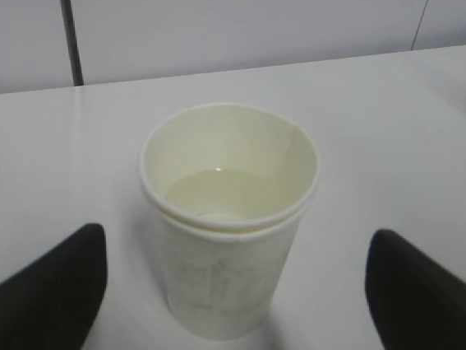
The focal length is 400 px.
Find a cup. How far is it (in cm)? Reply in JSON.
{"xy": [219, 246], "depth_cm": 13.1}
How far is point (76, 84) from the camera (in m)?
0.363
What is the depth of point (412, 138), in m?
0.326
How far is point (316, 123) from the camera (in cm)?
33.4
